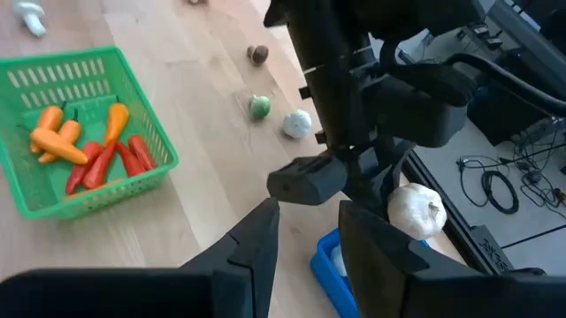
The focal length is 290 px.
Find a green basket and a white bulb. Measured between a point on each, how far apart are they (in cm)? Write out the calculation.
Green basket: pixel (81, 78), depth ≈ 28.8 cm
White bulb: pixel (297, 123), depth ≈ 36.4 cm
Difference in the image plane ≈ 22.5 cm
Depth difference = 36.4 − 28.8 = 7.6 cm
Straight-line distance = √(difference in the image plane² + depth difference²) = √(22.5² + 7.6²) = 23.7 cm
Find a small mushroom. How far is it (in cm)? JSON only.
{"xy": [258, 52], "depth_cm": 41.0}
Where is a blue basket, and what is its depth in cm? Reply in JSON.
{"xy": [334, 283], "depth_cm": 26.5}
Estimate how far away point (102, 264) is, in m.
0.243
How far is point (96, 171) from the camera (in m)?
0.263
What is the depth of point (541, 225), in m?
1.804
